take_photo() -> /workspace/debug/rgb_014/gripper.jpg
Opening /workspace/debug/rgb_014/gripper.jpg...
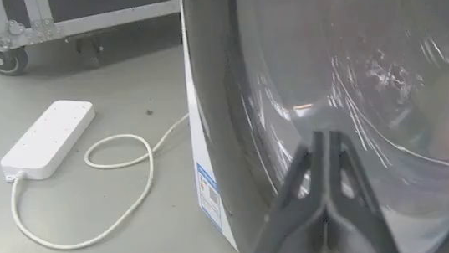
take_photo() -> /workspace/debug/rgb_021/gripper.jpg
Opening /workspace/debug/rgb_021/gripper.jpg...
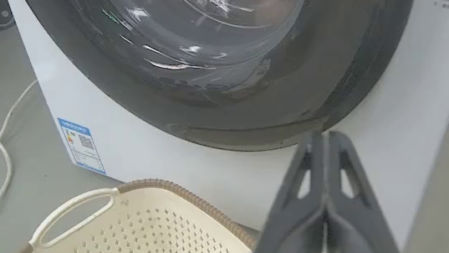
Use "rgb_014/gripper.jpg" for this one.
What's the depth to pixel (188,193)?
83.4 cm or so.
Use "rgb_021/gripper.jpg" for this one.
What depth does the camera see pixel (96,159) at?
78.0 cm from the camera.
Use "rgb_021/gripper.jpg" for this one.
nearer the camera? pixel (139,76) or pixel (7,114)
Pixel (139,76) is closer to the camera.
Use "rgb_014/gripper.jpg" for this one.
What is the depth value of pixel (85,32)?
Depth: 113.2 cm.
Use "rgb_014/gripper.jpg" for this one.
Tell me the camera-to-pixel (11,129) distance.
Around 104.5 cm.
